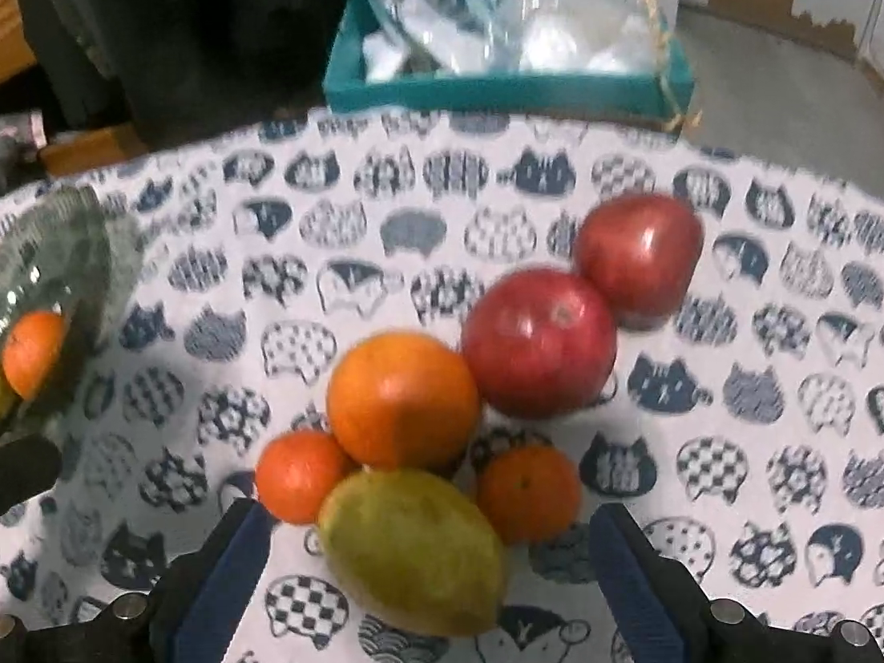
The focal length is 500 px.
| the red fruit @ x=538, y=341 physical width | 0.066 m. |
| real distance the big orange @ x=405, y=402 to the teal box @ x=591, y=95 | 0.352 m. |
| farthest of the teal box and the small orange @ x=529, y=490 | The teal box. |
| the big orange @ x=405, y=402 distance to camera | 0.191 m. |
